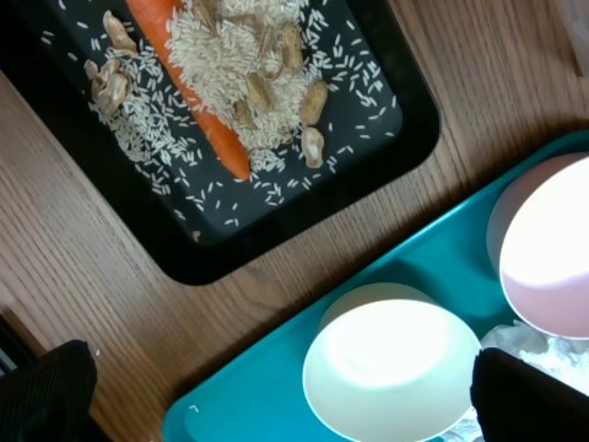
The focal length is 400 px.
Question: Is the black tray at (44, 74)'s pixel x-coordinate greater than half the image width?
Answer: no

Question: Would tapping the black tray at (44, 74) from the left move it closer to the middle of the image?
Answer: yes

